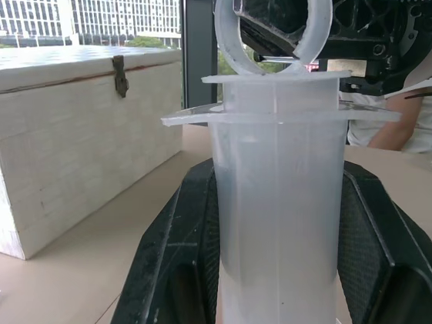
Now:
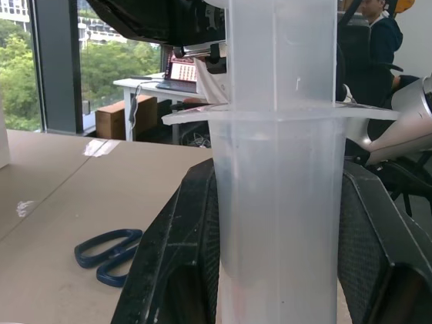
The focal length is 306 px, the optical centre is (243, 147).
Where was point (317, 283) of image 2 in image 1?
moved
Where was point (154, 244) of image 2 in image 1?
on the gripper
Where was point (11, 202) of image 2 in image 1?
hidden
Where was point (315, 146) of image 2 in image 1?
moved
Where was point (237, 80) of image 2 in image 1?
moved
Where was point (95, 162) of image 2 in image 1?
hidden
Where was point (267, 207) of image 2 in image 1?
moved
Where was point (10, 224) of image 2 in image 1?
hidden
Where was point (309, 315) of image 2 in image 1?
moved
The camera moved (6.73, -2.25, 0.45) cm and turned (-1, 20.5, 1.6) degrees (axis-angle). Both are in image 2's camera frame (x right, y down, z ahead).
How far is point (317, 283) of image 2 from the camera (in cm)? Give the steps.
Same point in image 1: it moved, so can't triangulate
Depth by eye ≈ 8.0 cm
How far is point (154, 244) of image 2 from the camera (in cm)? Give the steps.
Same point in image 1: it moves with the camera, so can't triangulate
Depth by eye ≈ 6.2 cm
